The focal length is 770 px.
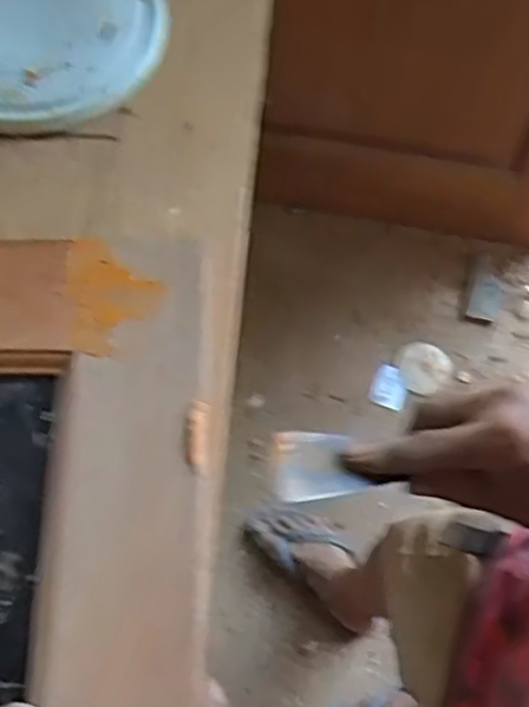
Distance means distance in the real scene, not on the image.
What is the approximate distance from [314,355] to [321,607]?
445 mm

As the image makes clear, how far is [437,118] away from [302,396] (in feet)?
1.70

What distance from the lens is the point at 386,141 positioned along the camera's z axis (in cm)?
133.8

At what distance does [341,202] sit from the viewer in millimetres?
1521

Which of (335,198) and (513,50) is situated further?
(335,198)

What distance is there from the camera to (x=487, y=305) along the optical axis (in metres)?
1.43

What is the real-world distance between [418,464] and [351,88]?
3.241 feet

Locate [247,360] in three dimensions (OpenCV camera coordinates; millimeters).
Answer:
(-31, 12, 1393)

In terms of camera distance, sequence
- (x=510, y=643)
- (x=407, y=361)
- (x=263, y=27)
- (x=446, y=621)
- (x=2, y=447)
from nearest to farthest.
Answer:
(x=2, y=447), (x=510, y=643), (x=263, y=27), (x=446, y=621), (x=407, y=361)

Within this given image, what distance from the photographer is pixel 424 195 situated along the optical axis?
1.45 m

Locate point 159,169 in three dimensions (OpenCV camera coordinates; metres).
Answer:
(-0.068, -0.119, 0.499)

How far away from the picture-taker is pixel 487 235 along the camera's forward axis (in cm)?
151.3

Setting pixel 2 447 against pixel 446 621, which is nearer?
pixel 2 447

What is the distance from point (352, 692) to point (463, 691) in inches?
29.84

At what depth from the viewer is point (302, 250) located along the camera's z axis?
4.962 feet

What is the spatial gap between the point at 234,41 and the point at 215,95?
0.160ft

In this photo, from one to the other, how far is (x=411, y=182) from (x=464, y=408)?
1067 mm

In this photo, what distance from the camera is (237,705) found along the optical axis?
1155mm

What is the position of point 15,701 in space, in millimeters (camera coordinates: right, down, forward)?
(-116, 162, 357)

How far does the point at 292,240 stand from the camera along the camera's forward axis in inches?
59.74

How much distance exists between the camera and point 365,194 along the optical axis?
1.48 metres

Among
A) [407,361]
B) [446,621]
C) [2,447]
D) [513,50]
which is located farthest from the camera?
[407,361]

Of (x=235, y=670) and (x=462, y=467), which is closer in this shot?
(x=462, y=467)
